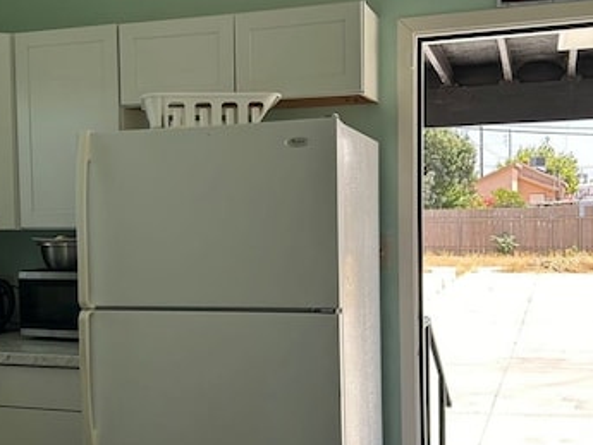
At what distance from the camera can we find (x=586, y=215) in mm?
4849

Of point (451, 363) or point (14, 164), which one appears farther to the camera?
point (451, 363)

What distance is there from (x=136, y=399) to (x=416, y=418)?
111 cm

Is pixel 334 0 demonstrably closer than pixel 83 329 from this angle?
No

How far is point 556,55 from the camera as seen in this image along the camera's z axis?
15.0 feet

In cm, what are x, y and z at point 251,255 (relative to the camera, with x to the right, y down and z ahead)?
(-13, 9, 226)

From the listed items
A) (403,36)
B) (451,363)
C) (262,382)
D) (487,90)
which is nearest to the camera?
(262,382)

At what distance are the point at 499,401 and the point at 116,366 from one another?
3.54 metres

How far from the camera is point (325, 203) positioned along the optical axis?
2202 mm

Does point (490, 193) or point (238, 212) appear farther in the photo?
point (490, 193)

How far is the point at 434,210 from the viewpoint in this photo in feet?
17.5

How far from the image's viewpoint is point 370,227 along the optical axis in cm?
271

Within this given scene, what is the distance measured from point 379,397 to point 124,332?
989 millimetres

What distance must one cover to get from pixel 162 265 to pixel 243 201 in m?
0.31

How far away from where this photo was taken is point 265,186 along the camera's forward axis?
2.25 meters

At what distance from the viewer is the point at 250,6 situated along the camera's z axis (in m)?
3.10

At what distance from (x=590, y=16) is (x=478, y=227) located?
8.55 feet

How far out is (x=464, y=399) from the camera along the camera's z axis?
5354mm

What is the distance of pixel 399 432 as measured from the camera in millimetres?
2954

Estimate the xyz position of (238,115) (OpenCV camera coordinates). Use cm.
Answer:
(-19, -34, 257)

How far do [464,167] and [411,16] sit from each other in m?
2.43

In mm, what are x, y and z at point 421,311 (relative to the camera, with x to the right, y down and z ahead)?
(468, 336, 3015)

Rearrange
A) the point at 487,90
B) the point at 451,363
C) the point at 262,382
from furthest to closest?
the point at 451,363 → the point at 487,90 → the point at 262,382
